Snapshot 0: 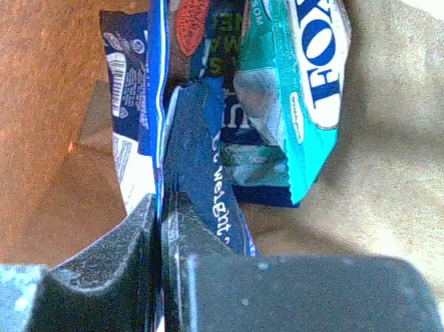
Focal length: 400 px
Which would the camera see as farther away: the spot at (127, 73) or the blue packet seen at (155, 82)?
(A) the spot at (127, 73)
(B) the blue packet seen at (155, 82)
A
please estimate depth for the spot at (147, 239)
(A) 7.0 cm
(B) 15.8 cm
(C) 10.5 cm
C
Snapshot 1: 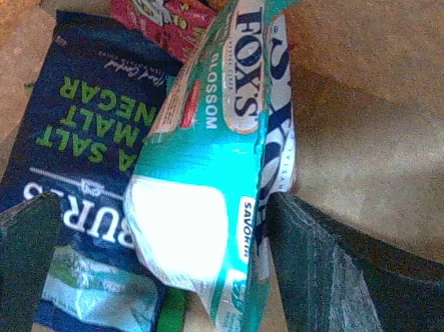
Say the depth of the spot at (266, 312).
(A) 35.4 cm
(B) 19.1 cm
B
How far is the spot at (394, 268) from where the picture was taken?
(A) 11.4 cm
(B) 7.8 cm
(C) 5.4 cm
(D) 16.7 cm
B
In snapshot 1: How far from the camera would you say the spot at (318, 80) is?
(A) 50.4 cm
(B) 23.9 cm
B
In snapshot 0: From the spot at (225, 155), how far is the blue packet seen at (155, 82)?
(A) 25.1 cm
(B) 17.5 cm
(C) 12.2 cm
B
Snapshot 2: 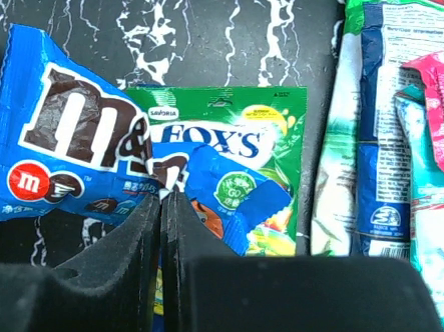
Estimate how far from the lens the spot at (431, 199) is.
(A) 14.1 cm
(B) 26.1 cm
B
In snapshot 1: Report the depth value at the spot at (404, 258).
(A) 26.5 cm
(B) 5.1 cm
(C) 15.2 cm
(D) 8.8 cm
D
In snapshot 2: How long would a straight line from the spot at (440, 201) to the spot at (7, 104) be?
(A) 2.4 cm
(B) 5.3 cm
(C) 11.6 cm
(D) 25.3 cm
D
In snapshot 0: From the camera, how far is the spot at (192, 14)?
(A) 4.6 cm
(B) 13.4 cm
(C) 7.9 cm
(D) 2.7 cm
B
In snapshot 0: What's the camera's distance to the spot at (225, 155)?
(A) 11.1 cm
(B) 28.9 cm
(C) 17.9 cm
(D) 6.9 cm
B
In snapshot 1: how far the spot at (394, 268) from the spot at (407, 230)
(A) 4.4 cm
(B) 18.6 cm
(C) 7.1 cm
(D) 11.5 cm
D
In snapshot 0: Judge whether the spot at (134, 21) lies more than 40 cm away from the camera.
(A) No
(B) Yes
A
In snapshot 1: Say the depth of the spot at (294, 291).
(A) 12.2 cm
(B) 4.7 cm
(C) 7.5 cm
A
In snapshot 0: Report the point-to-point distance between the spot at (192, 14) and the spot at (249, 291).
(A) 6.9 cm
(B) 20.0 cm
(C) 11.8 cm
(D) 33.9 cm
C
